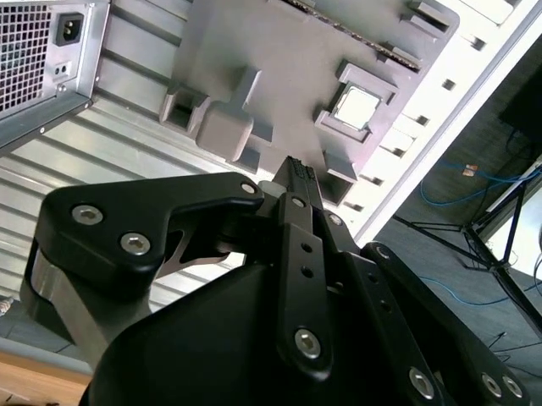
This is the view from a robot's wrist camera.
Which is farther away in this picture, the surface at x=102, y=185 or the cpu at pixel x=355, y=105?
cpu at pixel x=355, y=105
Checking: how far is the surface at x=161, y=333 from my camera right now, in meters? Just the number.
0.060
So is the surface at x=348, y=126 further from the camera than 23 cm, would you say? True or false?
true
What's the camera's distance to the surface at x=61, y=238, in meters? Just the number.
0.068
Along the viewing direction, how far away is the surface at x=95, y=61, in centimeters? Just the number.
31.3
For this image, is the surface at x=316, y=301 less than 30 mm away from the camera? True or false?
false
